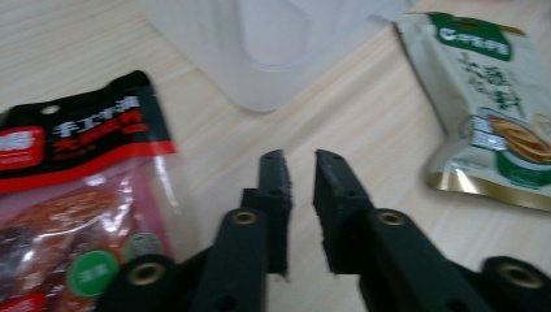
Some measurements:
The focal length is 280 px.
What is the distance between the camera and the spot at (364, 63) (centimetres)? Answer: 21.7 centimetres
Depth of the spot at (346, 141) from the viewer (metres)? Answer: 0.184 metres
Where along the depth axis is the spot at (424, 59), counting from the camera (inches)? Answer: 8.4 inches
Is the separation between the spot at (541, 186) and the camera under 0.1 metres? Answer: no
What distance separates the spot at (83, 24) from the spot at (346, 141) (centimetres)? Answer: 20.2 centimetres
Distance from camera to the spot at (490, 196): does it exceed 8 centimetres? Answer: yes
